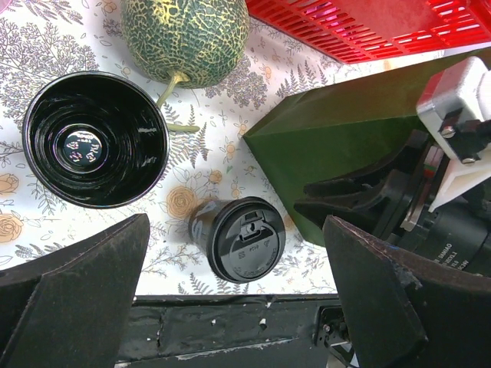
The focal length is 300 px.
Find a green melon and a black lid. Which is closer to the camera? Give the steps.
Green melon: at (186, 42), depth ≈ 24.8 cm
Black lid: at (246, 245), depth ≈ 29.9 cm
Comparison: 24.8 < 29.9
Closer: green melon
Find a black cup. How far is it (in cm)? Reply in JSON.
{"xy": [96, 134], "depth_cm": 27.2}
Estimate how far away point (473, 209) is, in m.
0.194
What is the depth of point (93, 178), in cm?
26.9
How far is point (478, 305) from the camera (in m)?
0.055
